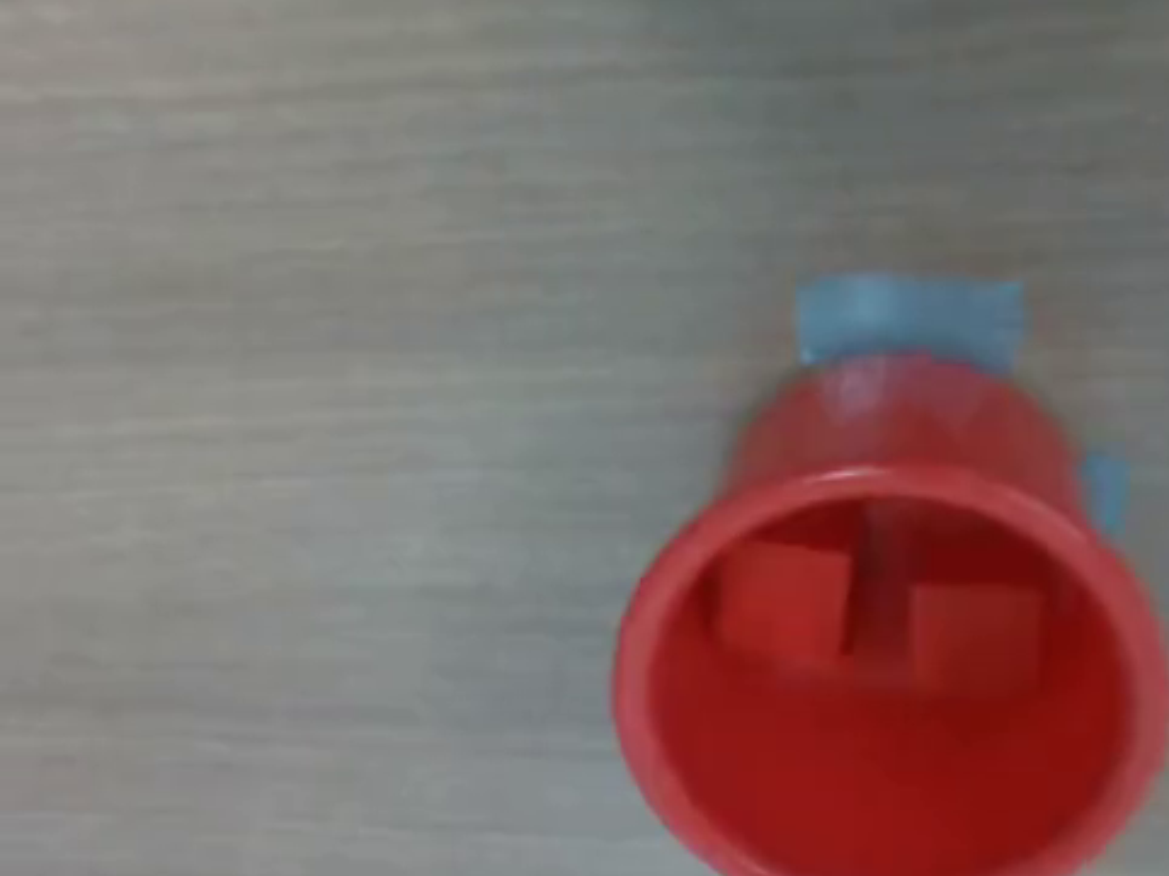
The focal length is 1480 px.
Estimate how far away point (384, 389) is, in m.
0.314
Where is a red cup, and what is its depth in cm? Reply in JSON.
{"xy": [893, 692], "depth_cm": 32.2}
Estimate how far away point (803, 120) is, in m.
0.280
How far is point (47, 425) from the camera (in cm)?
32.6
